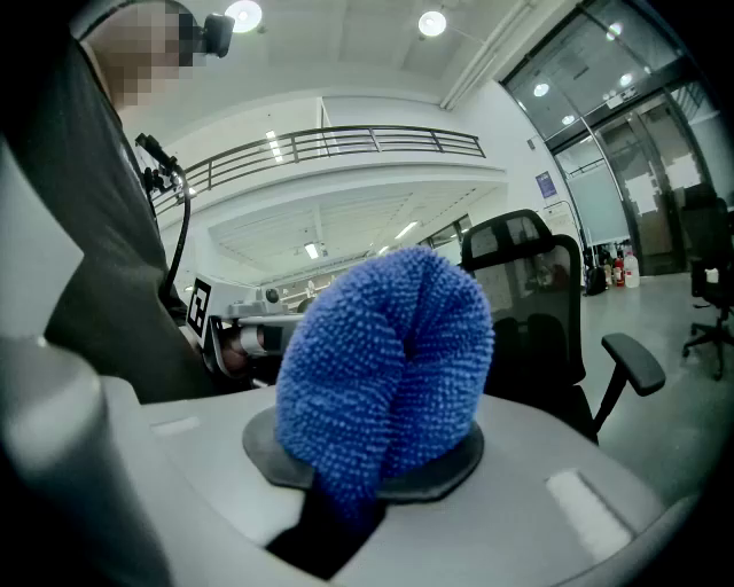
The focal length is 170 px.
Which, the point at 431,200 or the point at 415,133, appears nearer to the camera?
the point at 415,133

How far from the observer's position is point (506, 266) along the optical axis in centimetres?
56.6

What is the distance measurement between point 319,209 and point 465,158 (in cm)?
276.0

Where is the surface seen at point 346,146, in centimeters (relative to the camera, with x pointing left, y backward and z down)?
(29.8, -225.8, -218.2)

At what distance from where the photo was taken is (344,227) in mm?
3654

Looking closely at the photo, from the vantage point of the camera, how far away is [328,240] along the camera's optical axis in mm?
3987

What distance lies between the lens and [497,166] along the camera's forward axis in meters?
2.62

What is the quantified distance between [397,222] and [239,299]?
451.3cm

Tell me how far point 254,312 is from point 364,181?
238.1 cm

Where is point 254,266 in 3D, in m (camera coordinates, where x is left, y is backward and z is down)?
(2.794, -3.875, -0.494)

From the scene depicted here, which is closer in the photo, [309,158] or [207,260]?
[207,260]

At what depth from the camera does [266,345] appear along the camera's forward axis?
4.79 inches

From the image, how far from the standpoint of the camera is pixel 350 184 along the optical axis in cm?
203.2

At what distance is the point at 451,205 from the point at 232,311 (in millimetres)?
5030

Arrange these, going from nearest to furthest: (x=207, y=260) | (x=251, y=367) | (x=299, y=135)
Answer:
(x=251, y=367) → (x=207, y=260) → (x=299, y=135)

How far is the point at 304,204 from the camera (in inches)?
80.54

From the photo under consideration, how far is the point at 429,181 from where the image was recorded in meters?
2.35

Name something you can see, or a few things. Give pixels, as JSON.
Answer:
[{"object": "fuzzy blue microfibre cloth", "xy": [384, 355]}]
